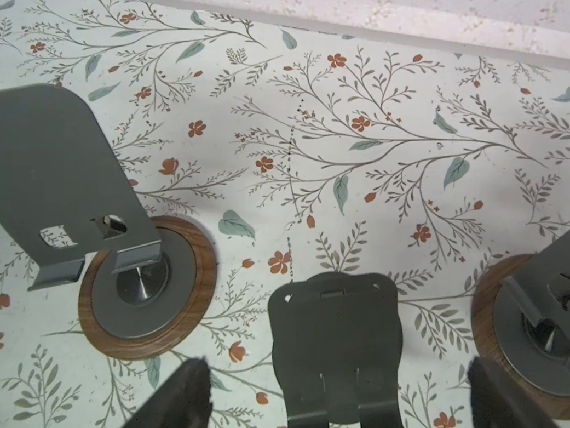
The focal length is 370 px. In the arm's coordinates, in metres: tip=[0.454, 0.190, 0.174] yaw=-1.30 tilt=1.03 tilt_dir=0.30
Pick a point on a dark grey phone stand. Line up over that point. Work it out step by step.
Dark grey phone stand: pixel (335, 315)
Going straight down, the gripper lands at: (348, 399)
Offset right in the picture ≈ -0.003 m
Offset up in the picture ≈ 0.029 m
Picture right, in the arm's axes = (cos(yaw), sin(yaw)) = (cos(-1.30), sin(-1.30)) = (0.267, -0.964)
Picture up, in the arm's axes = (-sin(yaw), cos(yaw)) = (0.964, 0.267)
Move = offset right × picture right + offset up × picture up = -0.003 × (0.267, -0.964) + 0.029 × (0.964, 0.267) = (0.027, 0.011) m
Goal = tip + move = (0.454, 0.190) + (0.027, 0.011) = (0.481, 0.201) m
Distance to move = √(0.027² + 0.011²) = 0.029 m
Lined up already (within 0.02 m)? 0.029 ≥ 0.02, so no
